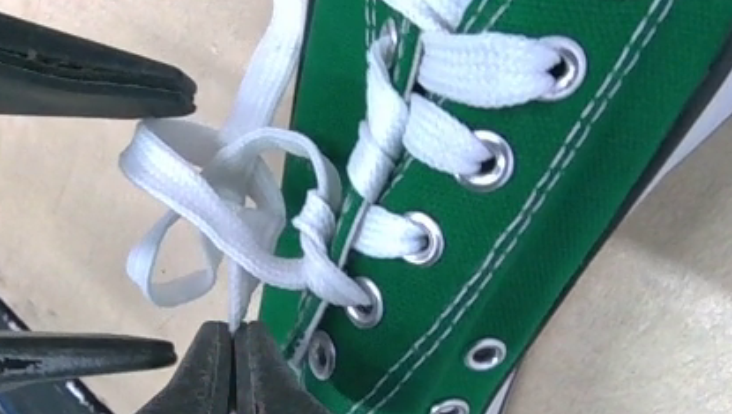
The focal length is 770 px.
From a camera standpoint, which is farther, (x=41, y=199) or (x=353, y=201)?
(x=41, y=199)

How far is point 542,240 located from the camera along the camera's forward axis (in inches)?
5.26

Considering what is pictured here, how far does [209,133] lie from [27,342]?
2.09 inches

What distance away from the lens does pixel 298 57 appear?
174mm

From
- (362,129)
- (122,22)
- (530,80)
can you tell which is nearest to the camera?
(530,80)

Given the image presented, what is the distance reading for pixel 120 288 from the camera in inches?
11.61

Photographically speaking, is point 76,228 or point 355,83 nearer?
point 355,83

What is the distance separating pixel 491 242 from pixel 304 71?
0.215ft

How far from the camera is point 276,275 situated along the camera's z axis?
0.141 metres

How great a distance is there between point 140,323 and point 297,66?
0.159m

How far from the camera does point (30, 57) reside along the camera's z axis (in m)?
0.130

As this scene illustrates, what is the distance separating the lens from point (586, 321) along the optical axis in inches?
7.22

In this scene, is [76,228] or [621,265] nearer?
[621,265]

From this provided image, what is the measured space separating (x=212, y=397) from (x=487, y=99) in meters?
0.060

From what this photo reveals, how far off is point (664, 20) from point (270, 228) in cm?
7.3

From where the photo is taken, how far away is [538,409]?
196 millimetres

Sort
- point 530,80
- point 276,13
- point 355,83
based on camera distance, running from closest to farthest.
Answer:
point 530,80 → point 355,83 → point 276,13

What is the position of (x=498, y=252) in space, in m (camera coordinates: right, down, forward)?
(0.021, 0.008, 0.131)

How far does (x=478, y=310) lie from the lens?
0.138 meters

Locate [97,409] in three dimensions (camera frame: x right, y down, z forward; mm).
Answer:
(-123, 93, 333)

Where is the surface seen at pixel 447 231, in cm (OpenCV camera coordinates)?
(1.3, 0.4, 13.0)

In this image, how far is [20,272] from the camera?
343 mm

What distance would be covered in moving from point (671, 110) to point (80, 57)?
99 mm
